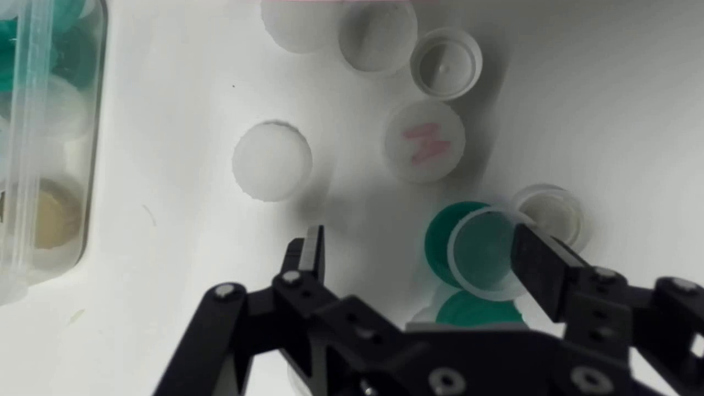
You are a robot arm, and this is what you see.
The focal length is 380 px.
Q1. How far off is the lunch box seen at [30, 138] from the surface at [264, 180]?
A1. ~10.7 cm

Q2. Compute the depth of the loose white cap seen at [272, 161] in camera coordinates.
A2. ~18.8 cm

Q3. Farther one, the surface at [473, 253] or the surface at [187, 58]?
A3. the surface at [187, 58]

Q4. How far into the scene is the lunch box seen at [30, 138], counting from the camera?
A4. ~17.4 cm

